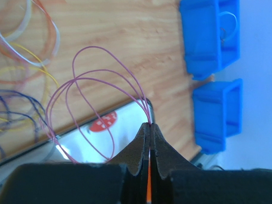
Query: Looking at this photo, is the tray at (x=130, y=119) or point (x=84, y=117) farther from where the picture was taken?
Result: the tray at (x=130, y=119)
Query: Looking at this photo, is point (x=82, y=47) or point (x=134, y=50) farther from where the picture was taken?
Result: point (x=134, y=50)
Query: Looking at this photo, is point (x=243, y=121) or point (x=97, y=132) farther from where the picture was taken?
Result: point (x=243, y=121)
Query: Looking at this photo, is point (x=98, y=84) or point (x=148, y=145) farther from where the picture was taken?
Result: point (x=98, y=84)
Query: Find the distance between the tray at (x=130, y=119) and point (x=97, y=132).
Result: Roughly 8.8 centimeters.
